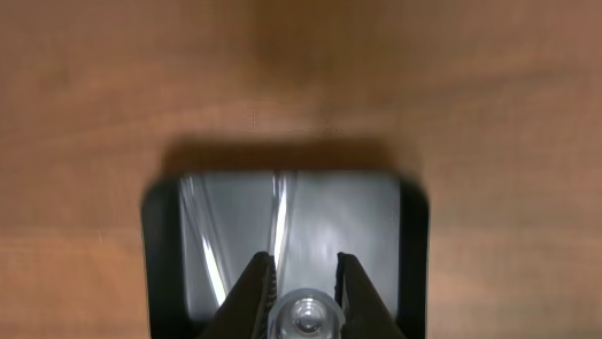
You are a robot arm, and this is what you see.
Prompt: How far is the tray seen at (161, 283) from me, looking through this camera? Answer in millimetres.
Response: 263 millimetres

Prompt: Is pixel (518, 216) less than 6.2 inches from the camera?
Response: no

